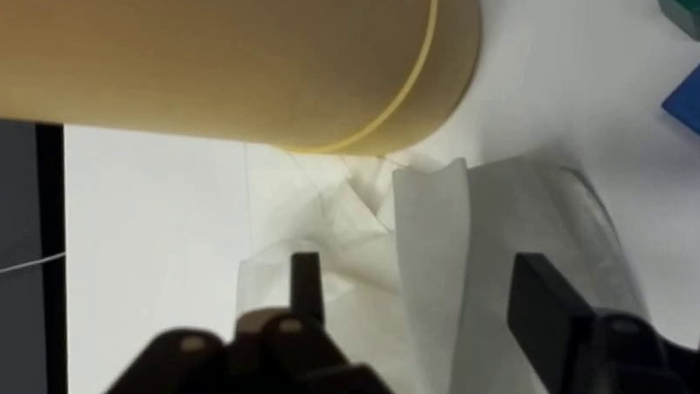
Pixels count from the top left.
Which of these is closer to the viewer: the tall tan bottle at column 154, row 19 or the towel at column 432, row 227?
tall tan bottle
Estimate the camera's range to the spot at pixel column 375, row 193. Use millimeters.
263
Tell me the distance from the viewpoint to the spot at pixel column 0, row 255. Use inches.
53.5
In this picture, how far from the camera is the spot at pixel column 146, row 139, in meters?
0.335
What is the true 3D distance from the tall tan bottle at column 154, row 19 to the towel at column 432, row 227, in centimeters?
9.3
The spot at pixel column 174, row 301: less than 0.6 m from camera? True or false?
True
